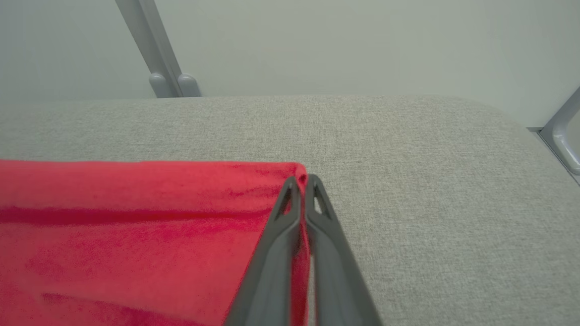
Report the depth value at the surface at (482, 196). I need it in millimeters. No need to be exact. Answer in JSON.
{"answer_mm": 186}
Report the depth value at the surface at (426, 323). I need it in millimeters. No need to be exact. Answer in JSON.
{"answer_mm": 130}
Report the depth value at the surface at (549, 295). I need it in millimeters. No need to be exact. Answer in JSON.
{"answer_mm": 140}
